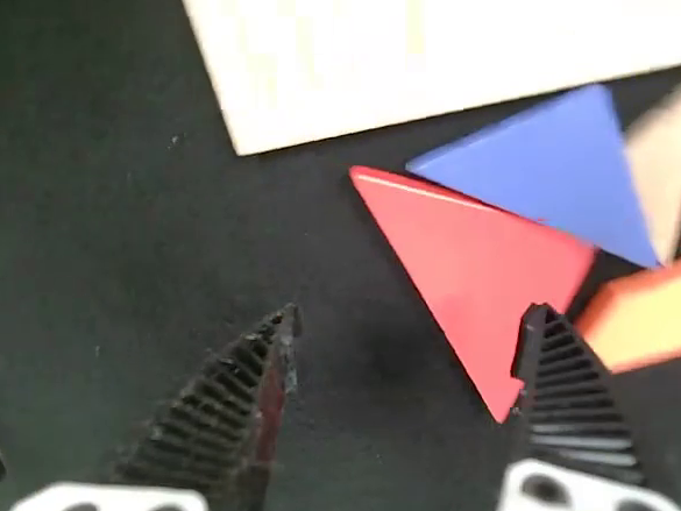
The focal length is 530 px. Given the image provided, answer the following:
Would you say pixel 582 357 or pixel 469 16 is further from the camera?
pixel 469 16

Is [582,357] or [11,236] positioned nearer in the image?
[582,357]

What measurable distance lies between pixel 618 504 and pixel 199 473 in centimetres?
6.0

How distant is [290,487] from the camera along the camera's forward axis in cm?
20.6

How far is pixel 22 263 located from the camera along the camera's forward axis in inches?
6.30

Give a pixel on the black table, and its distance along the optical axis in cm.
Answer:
(120,212), 15.1 cm

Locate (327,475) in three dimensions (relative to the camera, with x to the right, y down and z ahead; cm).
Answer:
(-0.5, 8.4, 20.2)

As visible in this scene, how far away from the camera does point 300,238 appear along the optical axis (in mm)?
154

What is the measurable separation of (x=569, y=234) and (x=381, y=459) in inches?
4.26

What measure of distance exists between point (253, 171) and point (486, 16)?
70 mm

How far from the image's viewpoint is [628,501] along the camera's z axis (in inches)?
2.84

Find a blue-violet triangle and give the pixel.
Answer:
(550, 167)

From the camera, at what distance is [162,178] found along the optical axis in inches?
5.76

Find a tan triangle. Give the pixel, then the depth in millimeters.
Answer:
[666,154], 134 millimeters

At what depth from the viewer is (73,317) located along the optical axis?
16.9 centimetres

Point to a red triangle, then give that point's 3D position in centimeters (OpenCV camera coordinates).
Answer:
(491, 271), at (4.4, 0.5, 15.2)

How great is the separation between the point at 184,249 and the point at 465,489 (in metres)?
0.140

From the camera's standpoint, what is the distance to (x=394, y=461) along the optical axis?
198mm

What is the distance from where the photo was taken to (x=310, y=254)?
0.514ft

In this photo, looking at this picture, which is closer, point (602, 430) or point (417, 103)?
point (602, 430)

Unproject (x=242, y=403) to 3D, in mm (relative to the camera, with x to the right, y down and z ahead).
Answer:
(-18, 27, 97)
